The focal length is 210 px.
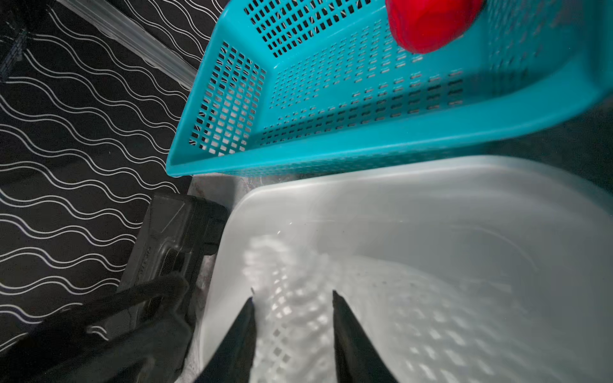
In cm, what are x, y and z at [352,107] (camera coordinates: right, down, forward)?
(6.3, -8.5, 24.4)

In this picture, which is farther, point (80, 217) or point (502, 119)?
point (80, 217)

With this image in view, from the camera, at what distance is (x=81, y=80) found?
391mm

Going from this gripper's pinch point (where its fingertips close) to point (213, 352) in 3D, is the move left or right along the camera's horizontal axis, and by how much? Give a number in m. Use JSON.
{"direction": "left", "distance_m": 0.074}

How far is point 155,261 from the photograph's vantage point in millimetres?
298

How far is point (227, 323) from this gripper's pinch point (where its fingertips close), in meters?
0.15

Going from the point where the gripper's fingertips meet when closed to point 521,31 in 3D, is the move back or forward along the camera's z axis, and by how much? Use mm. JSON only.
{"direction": "forward", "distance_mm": 20}

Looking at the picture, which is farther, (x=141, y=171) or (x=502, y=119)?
(x=141, y=171)

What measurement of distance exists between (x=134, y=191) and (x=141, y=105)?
0.17m

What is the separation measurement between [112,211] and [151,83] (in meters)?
0.27

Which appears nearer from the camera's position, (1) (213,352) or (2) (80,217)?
(1) (213,352)

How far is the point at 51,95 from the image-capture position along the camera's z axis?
364mm

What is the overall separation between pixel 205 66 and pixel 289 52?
13.3 cm

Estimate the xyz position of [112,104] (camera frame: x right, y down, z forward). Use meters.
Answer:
(-0.366, -0.154, 0.424)

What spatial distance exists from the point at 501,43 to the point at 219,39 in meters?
0.33

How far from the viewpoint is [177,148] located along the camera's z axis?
0.28m

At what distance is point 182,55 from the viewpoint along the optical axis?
481mm

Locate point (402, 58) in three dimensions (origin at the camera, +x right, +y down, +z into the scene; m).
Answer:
(0.109, -0.124, 0.221)

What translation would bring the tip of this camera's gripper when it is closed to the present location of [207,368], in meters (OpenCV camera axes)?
(-0.025, -0.004, -0.036)

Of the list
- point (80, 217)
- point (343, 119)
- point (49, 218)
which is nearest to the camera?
point (343, 119)

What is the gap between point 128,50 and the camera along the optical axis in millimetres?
443

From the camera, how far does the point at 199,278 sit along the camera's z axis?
12.95 inches

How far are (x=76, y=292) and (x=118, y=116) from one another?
1.037ft

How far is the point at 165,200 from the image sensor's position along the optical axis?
344mm

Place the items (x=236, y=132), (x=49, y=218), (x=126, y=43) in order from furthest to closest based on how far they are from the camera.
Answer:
(x=126, y=43), (x=49, y=218), (x=236, y=132)

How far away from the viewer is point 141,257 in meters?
0.34

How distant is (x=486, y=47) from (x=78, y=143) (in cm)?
59.1
